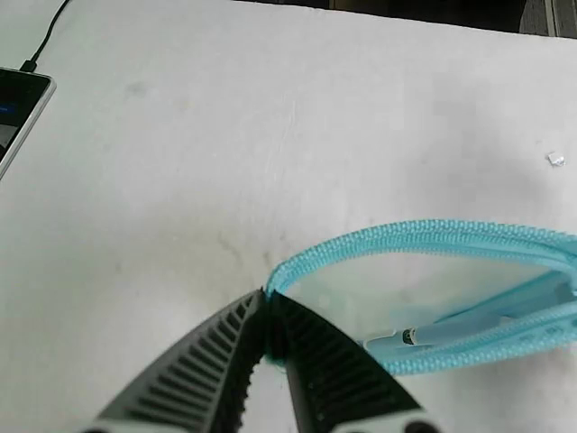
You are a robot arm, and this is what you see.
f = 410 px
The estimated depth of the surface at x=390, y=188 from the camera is 0.307 meters.
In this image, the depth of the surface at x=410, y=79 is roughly 0.320 meters.
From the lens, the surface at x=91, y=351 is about 0.287 meters away.
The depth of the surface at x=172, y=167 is 0.308 meters.
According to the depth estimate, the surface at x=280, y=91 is 0.318 meters from the camera.
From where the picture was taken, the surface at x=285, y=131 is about 0.313 meters away.
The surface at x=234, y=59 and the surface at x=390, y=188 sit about 0.156 meters from each other.
